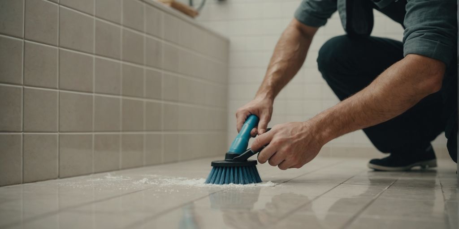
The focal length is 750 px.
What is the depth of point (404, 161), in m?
1.685
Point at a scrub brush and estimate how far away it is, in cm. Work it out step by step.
Pixel: (236, 160)
Opposite edges: (226, 183), (257, 117)
Span in pixels = √((257 − 226)² + (183 − 117)²) = 73 px
Real span ≈ 13.0 cm
Distance from the camera = focal length × real span ÷ span in pixels = 750 × 13.0 ÷ 73 = 133.6 cm
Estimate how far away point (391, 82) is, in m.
1.275
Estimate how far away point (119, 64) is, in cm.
173.4
